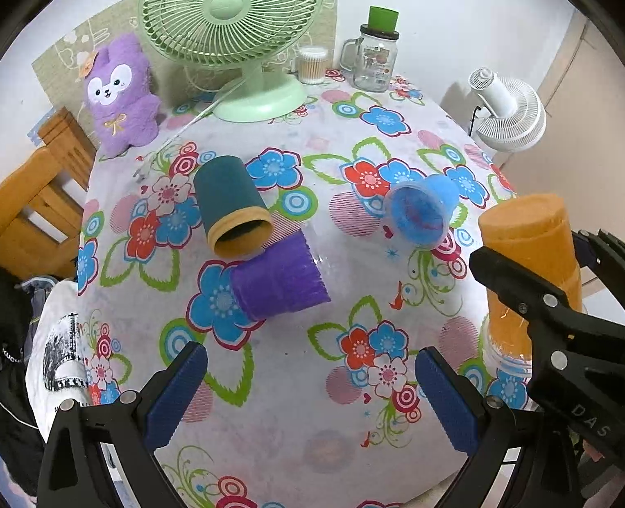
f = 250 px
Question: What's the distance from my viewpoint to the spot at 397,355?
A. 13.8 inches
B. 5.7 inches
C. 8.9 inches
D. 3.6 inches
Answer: C

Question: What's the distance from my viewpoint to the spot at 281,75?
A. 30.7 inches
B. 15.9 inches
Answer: B

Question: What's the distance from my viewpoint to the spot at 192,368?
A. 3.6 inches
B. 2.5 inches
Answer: A

